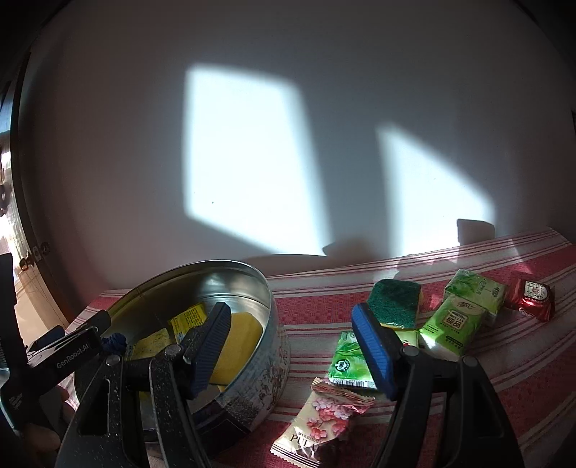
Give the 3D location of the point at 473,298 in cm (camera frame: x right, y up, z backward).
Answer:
(18.2, -5.1, -16.2)

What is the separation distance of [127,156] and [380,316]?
47.3 cm

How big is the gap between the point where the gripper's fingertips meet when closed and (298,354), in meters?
0.105

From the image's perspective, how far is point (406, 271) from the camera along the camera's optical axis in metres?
0.280

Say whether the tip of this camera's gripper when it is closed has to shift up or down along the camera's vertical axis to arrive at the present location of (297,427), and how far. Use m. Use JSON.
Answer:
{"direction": "down", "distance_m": 0.090}

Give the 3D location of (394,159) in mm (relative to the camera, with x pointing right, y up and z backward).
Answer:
(142, 119, -262)

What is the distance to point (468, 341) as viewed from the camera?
129 mm

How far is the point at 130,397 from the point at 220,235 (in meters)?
0.318

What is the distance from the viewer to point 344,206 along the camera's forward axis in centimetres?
30.4

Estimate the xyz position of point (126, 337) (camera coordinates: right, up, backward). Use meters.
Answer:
(-0.245, -0.135, -0.247)

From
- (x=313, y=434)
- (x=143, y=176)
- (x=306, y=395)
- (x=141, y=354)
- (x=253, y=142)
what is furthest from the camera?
(x=143, y=176)

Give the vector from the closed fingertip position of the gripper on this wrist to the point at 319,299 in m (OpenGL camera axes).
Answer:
(0.037, -0.030, -0.149)

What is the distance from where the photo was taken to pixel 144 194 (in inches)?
13.49

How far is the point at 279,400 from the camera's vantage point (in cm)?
16.1

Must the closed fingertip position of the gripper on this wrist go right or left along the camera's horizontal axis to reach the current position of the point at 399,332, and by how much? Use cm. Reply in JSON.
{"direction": "right", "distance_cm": 9.2}

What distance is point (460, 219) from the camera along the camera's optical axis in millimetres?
277

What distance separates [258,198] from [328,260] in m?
0.142

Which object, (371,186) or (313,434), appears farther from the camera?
(371,186)

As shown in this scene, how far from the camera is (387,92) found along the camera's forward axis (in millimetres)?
221

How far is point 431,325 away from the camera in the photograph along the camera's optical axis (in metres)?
0.159

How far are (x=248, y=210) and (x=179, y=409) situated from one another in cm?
30.3

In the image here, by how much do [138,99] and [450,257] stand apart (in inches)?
22.94

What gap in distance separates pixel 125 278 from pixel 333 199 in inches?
20.88

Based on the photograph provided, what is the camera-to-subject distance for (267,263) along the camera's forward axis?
0.365m

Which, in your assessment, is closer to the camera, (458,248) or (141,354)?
(141,354)

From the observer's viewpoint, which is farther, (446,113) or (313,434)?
(446,113)

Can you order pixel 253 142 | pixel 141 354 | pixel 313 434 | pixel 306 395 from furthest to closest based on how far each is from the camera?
pixel 253 142 > pixel 141 354 > pixel 306 395 > pixel 313 434
